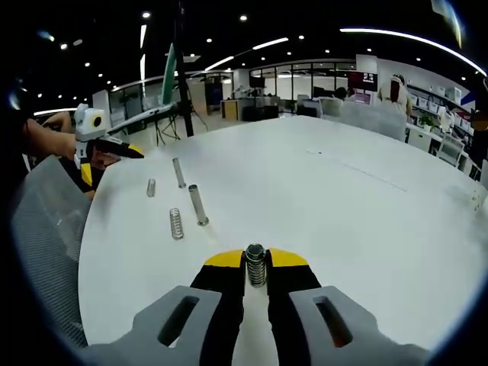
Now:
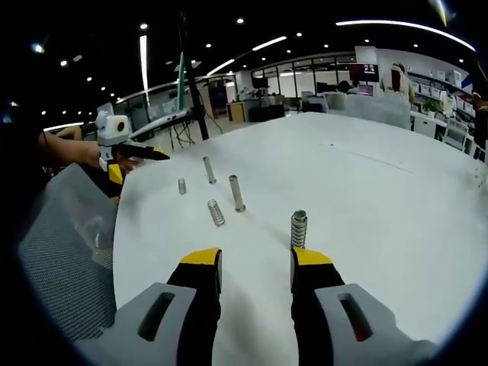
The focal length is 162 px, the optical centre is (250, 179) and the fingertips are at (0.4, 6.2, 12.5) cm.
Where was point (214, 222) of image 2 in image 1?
[172, 235]
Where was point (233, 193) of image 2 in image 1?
[194, 204]
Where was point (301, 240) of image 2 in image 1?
[260, 275]
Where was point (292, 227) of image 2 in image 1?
[247, 263]
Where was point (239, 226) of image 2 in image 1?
[199, 242]
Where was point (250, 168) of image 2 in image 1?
[228, 171]
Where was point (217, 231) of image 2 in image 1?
[175, 245]
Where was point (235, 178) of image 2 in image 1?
[195, 188]
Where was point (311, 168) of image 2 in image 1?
[293, 178]
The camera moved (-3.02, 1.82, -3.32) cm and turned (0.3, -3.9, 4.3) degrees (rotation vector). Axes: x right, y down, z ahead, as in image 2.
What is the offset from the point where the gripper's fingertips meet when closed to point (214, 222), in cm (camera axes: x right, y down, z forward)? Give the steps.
Same point in image 1: (172, 235)
Lens distortion: too large to triangulate
Depth ≈ 23.2 cm
Right of the camera ≈ -5.5 cm
Down from the camera ≈ 6.5 cm
From the fingertips = (right, down, depth) − fingertips = (-5.5, 6.5, 23.2) − (0.4, 6.2, 12.5) = (-5.9, 0.3, 10.7) cm
Would closing now pinch that exact spot? no
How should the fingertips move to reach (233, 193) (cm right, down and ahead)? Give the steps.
Same point in image 1: (194, 204)
Lens distortion: too large to triangulate
Depth ≈ 23.1 cm
Right of the camera = (x − centre x) × depth ÷ focal length = (233 − 250) × 23.1 ÷ 162 = -2.4 cm
Down from the camera = (y − centre y) × depth ÷ focal length = (193 − 179) × 23.1 ÷ 162 = 2.0 cm
From the fingertips = (right, down, depth) − fingertips = (-2.4, 2.0, 23.1) − (0.4, 6.2, 12.5) = (-2.8, -4.2, 10.6) cm
Would closing now pinch that exact spot? no
